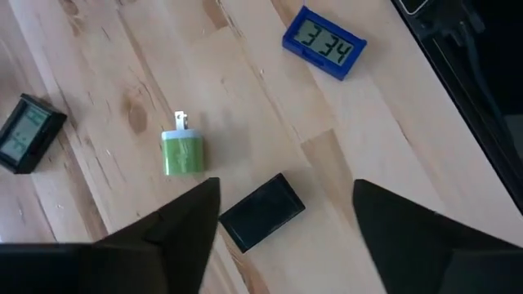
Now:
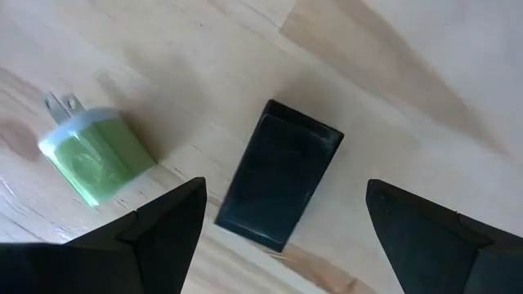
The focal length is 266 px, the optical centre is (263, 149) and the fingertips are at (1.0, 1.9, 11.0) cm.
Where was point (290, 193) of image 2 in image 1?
[265, 223]
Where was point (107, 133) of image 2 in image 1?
[197, 145]
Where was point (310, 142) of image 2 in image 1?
[288, 203]
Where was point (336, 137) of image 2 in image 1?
[301, 207]
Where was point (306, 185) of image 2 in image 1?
[275, 223]
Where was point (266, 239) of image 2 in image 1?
[240, 242]
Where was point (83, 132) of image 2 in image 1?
[186, 139]
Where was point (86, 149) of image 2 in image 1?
[184, 147]
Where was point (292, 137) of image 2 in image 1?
[281, 196]
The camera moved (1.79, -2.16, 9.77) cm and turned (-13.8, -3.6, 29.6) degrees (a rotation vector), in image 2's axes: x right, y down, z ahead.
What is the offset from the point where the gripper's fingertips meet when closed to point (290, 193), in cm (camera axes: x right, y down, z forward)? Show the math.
In image 1: (265, 223)
Lens distortion: small
Without the rotation = (265, 223) rotated by (13.8, 3.6, -29.6) degrees = (300, 146)
Parallax in y = 146 - 193 = -47 px
Pixels from centre = 146 - 149 = -3 px
Depth = (focal length · move down - pixels from centre · move ahead) / parallax = (266 · (-2.16) - (-3) · 9.77) / (-47) = (-574.56 - (-29.31)) / (-47) = -545.25 / (-47) = 11.6 cm
Right of the camera = (x - centre x) · depth / focal length = (290 - 263) · 11.6 / 266 = 1.2 cm
Down from the camera = (y - centre y) · depth / focal length = (193 - 149) · 11.6 / 266 = 1.9 cm
From the fingertips = (right, down, depth) - fingertips = (1.2, 1.9, 11.6) - (1.0, 1.9, 11.0) = (0.2, 0.0, 0.6) cm
Between the fingers? maybe
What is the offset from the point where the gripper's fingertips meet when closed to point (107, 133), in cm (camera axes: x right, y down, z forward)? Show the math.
In image 1: (197, 145)
Lens distortion: small
Without the rotation = (197, 145) rotated by (13.8, 3.6, -29.6) degrees = (203, 112)
Parallax in x = 203 - 107 = 96 px
Pixels from centre = 203 - 263 = -60 px
Depth = (focal length · move right - pixels from centre · move ahead) / parallax = (266 · 1.79 - (-60) · 9.77) / 96 = (476.14 - (-586.2)) / 96 = 1062.34 / 96 = 11.1 cm
Right of the camera = (x - centre x) · depth / focal length = (107 - 263) · 11.1 / 266 = -6.5 cm
Down from the camera = (y - centre y) · depth / focal length = (133 - 149) · 11.1 / 266 = -0.7 cm
From the fingertips = (right, down, depth) - fingertips = (-6.5, -0.7, 11.1) - (1.0, 1.9, 11.0) = (-7.5, -2.6, 0.1) cm
Between the fingers? no
